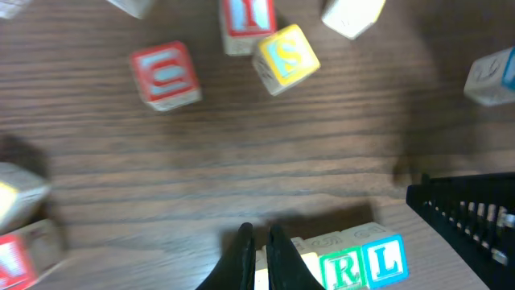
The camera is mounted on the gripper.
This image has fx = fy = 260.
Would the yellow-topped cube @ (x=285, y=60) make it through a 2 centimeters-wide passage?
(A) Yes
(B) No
B
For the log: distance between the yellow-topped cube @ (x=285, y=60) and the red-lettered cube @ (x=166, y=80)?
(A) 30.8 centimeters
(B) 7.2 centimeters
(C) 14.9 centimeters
B
